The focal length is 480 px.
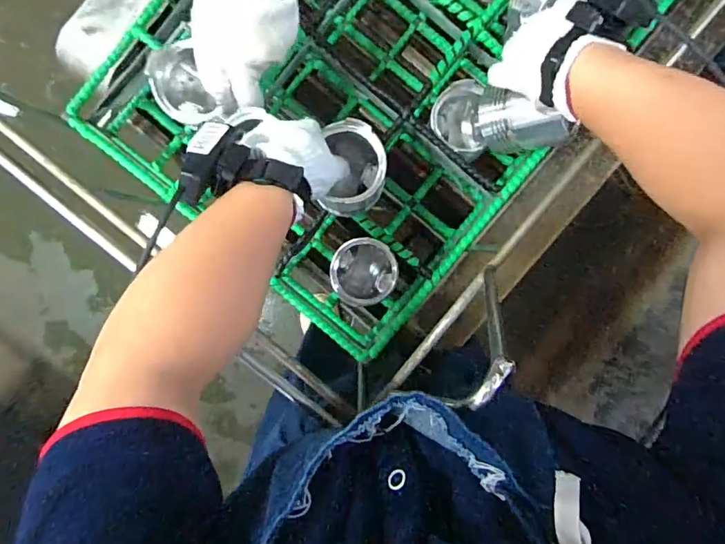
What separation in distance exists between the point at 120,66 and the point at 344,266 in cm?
38.5

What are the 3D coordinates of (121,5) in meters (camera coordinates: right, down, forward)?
(-0.318, -0.350, 0.626)

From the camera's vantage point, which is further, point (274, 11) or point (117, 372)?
point (274, 11)

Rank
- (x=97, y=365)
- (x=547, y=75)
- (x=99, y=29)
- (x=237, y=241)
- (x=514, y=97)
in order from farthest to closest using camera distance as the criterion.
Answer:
(x=99, y=29)
(x=514, y=97)
(x=547, y=75)
(x=237, y=241)
(x=97, y=365)

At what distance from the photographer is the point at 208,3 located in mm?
438

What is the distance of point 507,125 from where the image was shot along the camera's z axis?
538mm

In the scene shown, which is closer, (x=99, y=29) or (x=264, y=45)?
(x=264, y=45)

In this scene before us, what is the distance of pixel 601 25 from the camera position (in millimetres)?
369

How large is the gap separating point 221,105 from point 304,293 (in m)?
0.278

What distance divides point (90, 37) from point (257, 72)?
318 mm

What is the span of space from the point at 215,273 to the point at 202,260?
0.012 m

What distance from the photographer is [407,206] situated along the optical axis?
2.183 ft

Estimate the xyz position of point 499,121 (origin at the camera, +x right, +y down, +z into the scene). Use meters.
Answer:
(0.155, -0.170, 0.539)

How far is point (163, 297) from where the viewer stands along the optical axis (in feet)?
1.029

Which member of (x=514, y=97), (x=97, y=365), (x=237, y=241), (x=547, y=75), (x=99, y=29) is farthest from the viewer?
(x=99, y=29)

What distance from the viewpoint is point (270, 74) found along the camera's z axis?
56.1cm

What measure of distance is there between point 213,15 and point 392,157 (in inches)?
12.37

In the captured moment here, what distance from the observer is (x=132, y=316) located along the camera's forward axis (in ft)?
0.994

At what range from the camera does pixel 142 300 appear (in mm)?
308

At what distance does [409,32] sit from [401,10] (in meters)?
0.032

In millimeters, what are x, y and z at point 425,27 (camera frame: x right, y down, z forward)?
(87, -338, 657)

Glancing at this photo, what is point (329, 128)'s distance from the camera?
0.485 m
